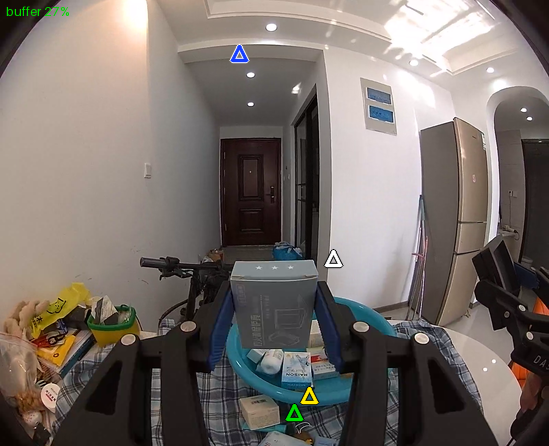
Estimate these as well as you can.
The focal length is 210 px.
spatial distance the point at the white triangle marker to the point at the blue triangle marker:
1.98m
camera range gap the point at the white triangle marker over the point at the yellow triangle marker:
1.39m
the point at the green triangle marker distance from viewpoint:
0.27m
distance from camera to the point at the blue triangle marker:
1.37m
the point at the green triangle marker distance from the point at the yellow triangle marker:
0.09m
